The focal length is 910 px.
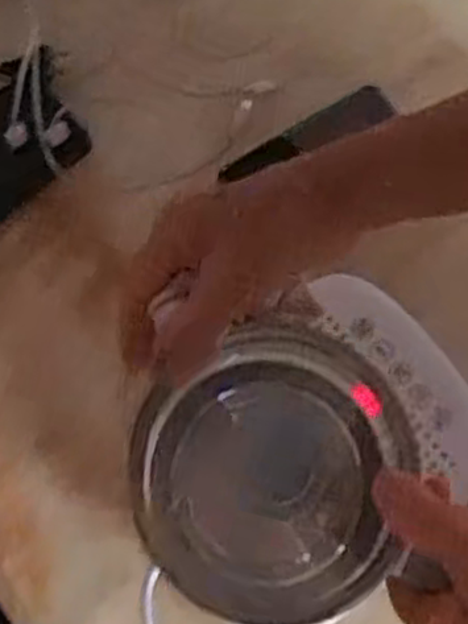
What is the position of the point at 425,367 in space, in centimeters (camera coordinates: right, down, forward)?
(12.1, 3.3, 59.4)

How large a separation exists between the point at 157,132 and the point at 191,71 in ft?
0.172

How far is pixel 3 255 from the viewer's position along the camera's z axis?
64.0 cm

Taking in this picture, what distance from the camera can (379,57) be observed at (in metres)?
0.662

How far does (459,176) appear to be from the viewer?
0.365 m

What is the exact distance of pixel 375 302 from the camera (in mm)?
603

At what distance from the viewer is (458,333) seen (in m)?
0.654

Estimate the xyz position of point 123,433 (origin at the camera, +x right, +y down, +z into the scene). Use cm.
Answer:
(-7.6, 8.0, 64.1)

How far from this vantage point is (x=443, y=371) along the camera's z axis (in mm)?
595

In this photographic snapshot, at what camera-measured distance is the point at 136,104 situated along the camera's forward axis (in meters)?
0.648

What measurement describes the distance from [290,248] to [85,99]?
308 mm

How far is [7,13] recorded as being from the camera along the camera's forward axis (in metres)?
0.667

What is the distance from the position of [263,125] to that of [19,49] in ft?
0.634

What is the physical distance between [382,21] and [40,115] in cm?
26.7

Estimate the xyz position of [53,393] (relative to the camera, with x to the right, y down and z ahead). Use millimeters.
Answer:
(-123, 53, 636)

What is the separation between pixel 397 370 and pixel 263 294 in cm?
20.6

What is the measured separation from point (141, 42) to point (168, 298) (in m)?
0.310

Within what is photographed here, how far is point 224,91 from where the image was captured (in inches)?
25.71
